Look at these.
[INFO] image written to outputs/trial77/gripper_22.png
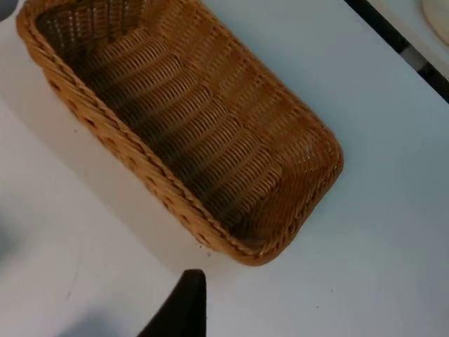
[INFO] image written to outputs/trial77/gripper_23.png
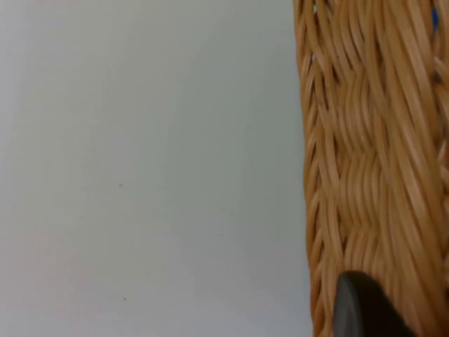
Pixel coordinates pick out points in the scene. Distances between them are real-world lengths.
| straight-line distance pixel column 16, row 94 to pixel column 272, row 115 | 15 centimetres |
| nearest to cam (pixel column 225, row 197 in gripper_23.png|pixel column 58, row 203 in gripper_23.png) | pixel column 58, row 203 in gripper_23.png |
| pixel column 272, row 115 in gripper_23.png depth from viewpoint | 28 centimetres |
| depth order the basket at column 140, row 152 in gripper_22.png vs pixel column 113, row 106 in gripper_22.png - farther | pixel column 113, row 106 in gripper_22.png |
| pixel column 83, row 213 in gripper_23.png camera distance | 22 centimetres |
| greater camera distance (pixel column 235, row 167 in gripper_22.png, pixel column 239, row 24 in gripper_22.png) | pixel column 239, row 24 in gripper_22.png |
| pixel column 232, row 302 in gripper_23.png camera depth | 25 centimetres |
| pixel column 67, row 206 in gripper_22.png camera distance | 36 centimetres |
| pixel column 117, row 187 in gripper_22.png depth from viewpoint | 39 centimetres |
